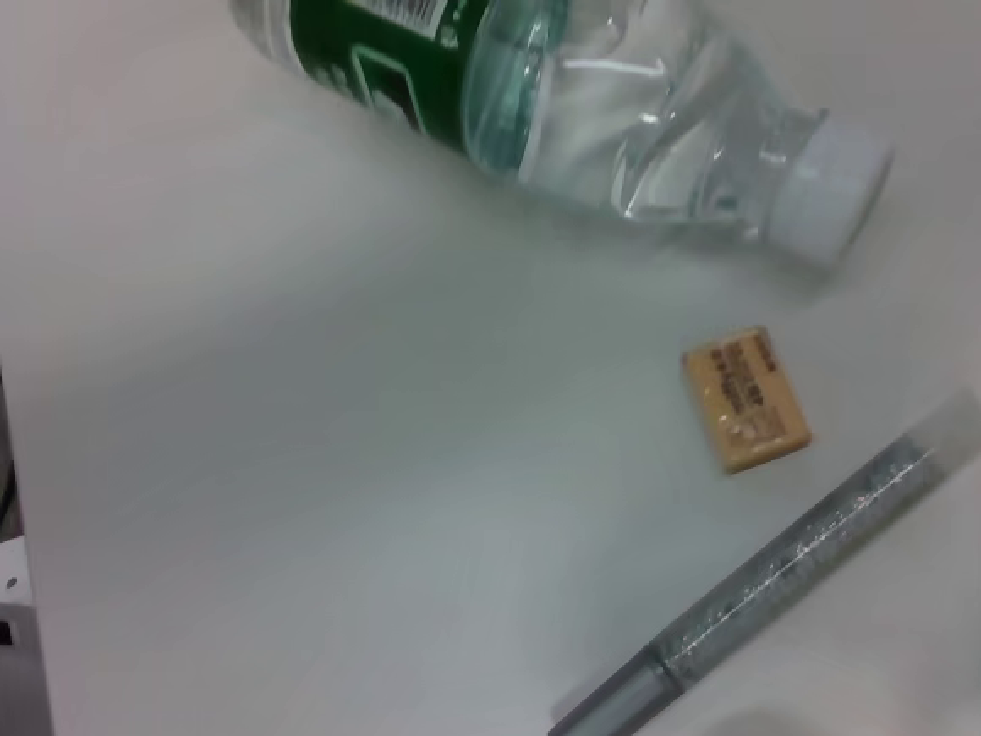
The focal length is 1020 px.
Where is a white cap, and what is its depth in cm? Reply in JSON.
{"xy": [829, 193], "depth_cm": 24.2}
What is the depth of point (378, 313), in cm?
29.1
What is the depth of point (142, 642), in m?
0.275
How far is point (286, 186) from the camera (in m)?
0.309
